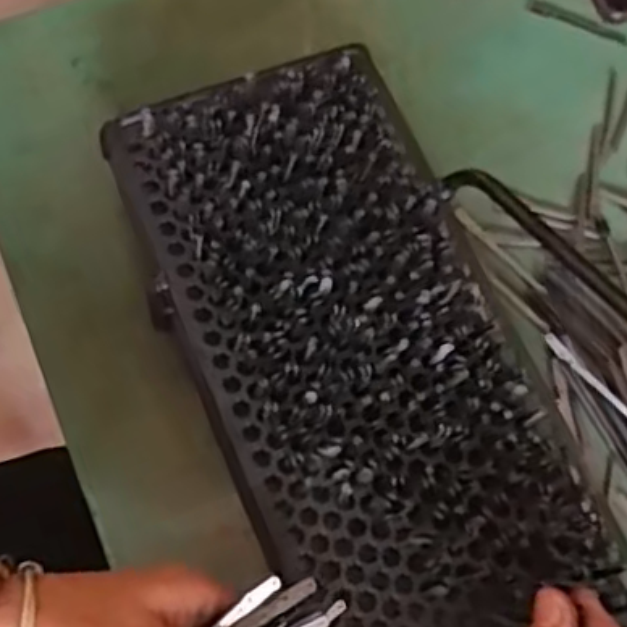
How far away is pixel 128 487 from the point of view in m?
0.45

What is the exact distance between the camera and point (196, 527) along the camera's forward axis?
445 mm

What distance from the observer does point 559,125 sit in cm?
53.8

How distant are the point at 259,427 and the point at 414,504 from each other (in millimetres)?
74

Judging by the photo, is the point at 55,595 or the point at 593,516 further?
the point at 593,516

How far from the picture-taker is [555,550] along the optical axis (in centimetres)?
38.9

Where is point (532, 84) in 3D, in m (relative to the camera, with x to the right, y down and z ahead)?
(0.131, -0.138, 0.547)

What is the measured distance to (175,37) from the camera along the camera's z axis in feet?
1.79

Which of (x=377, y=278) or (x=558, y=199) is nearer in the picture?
(x=377, y=278)

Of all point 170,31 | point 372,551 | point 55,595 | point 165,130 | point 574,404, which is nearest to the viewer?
point 55,595

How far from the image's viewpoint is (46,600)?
307 mm

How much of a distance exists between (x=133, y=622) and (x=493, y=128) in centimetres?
34.9

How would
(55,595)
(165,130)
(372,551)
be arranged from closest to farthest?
(55,595) → (372,551) → (165,130)

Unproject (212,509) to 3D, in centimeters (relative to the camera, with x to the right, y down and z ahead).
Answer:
(-5.0, 9.6, 44.6)

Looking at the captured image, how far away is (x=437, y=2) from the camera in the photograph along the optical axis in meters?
0.57

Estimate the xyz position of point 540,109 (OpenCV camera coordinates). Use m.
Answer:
(0.134, -0.122, 0.541)

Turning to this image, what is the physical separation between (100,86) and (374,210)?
0.21m

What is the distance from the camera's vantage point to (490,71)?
549mm

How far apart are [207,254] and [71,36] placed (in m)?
0.20

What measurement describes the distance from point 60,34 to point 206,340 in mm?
238

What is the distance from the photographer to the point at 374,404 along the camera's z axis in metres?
0.40

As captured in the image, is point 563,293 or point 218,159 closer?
point 218,159

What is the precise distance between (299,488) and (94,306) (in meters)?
0.17
